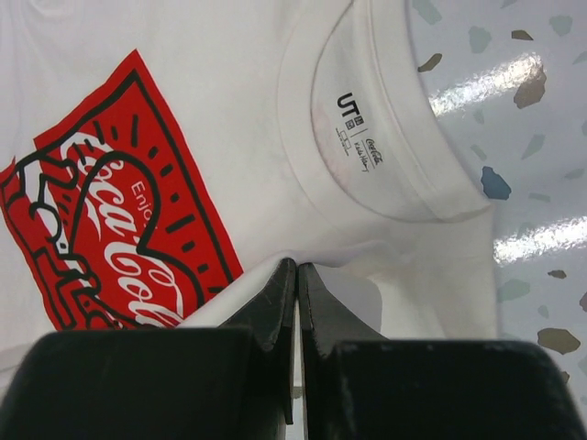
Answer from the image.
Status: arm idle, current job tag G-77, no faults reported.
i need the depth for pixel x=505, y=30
18.6cm.
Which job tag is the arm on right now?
Job tag G-77.
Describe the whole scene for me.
A white T-shirt with a red Coca-Cola print is spread on a pale, terrazzo-style surface with grey, brown and blue chips. Dark gripper jaws come in from the bottom of the view, with some of the fabric bunched up at their tips. Bright light reflects off the surface on the right.
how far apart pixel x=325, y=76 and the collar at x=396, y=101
Roughly 4.8cm in a straight line.
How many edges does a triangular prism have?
A triangular prism has nine edges.
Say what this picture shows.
A gripper's dark jaws are over a white Coca-Cola T-shirt lying on a speckled surface.
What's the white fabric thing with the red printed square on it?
It's a white T-shirt with a red Coca-Cola graphic.
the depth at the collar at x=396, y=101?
Around 21.4cm.
